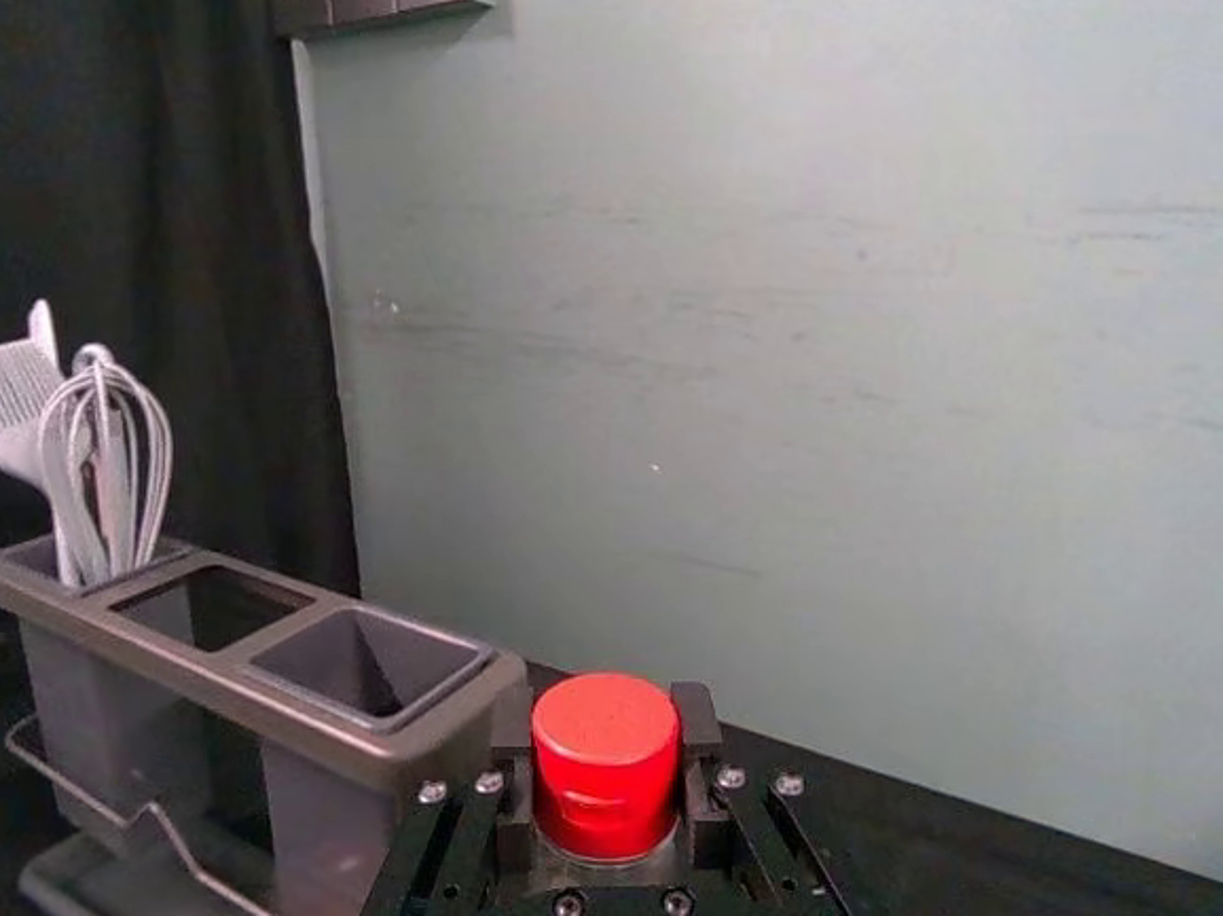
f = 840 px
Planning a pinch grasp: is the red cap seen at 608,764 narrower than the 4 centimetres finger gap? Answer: yes
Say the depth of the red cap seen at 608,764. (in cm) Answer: 13.7 centimetres
